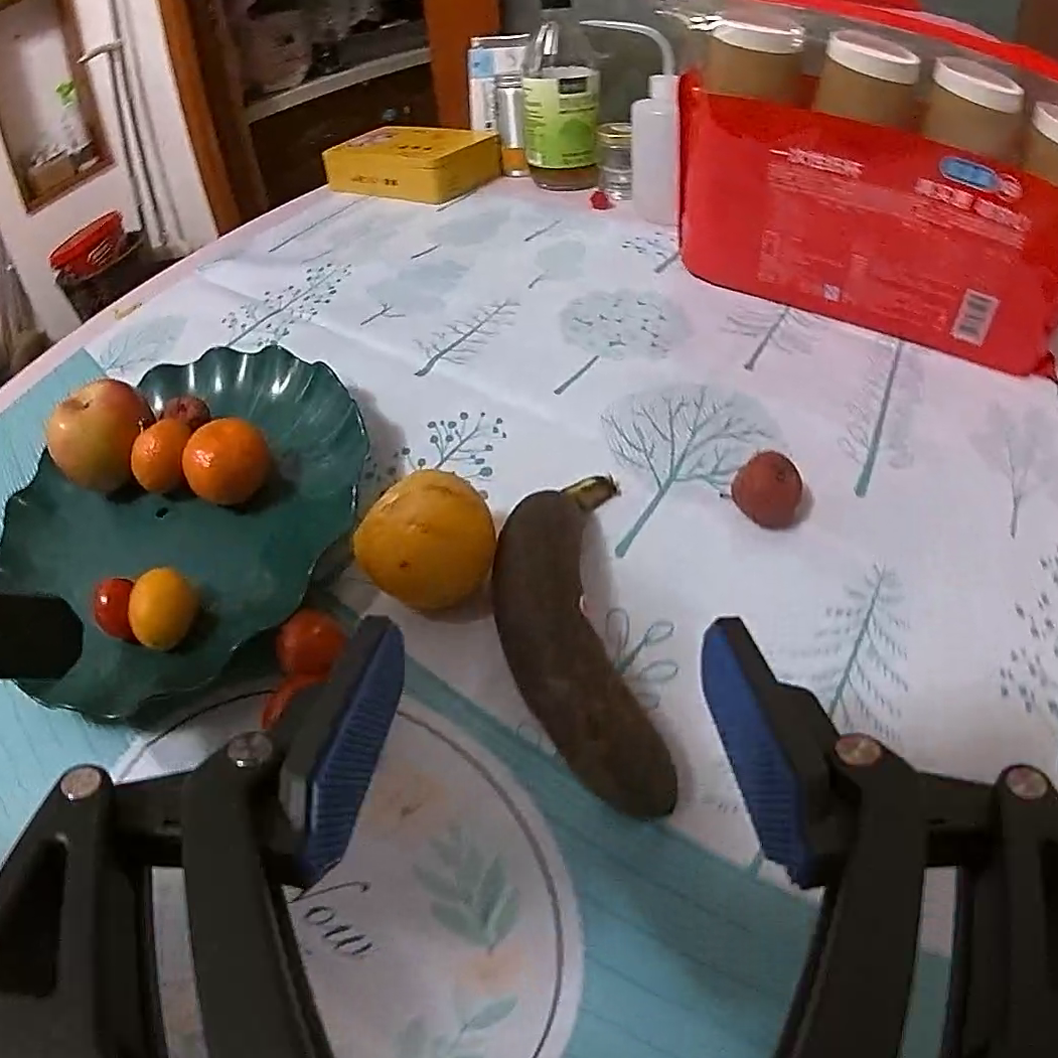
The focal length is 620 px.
Q1. What is the camera-frame offset (left/right, up/down, forward/back) of the green plate located at x=250, y=558 relative to the round yellow fruit located at x=424, y=545? Report lengths in centimeters.
A1. Left 9.6 cm; down 1.5 cm; forward 4.6 cm.

Q2. To drag the green plate located at x=250, y=558 across to the yellow box located at x=401, y=162, does it go up or down in the image?
A2. Up.

Q3. Quick one: is the yellow box located at x=401, y=162 farther from the lens than the green plate located at x=250, y=558, or closer?
A3. Farther.

Q4. Judging by the image, which way, down or up, should the yellow box located at x=401, y=162 go to reach the small red fruit located at x=311, y=639?
A4. Down.

Q5. Does the small red fruit located at x=311, y=639 lie farther from the camera than the yellow box located at x=401, y=162, or closer to it?
A5. Closer.

